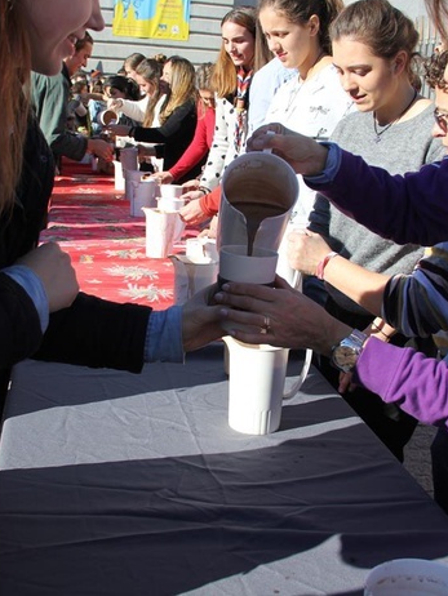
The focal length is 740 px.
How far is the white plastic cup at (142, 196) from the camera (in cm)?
420.3
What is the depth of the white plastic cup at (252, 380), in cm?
166.3
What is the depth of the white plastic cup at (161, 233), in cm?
327.5
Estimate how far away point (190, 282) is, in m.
2.24
